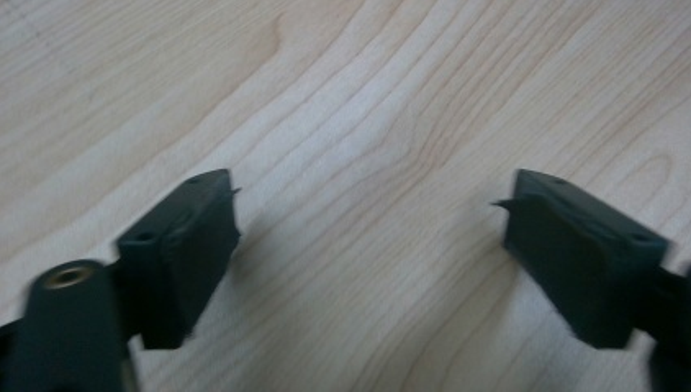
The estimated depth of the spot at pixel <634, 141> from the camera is 0.11 m.
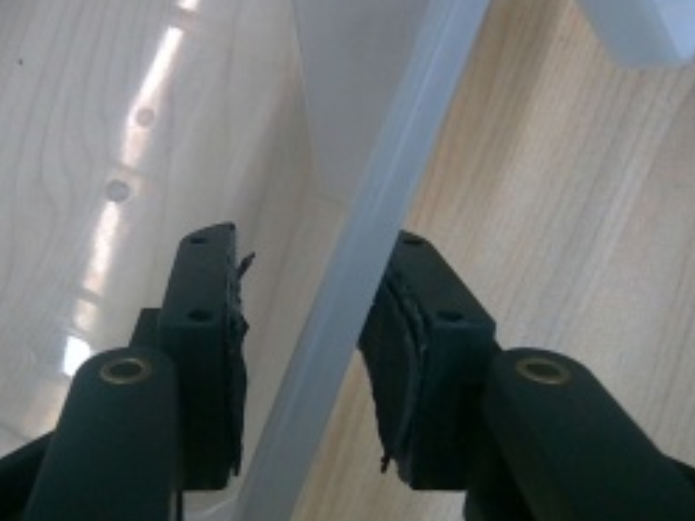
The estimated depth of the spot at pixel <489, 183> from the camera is 0.17 m.
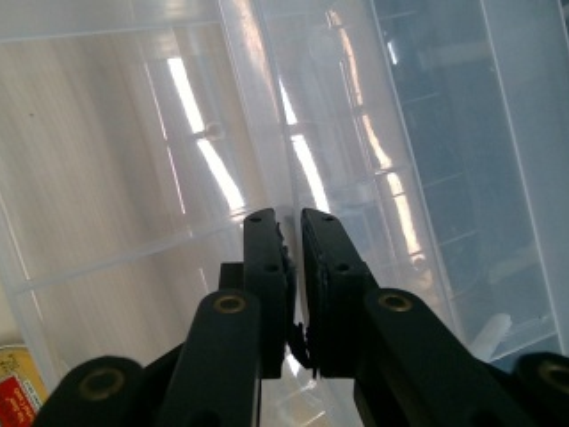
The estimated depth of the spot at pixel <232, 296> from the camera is 0.07 m.
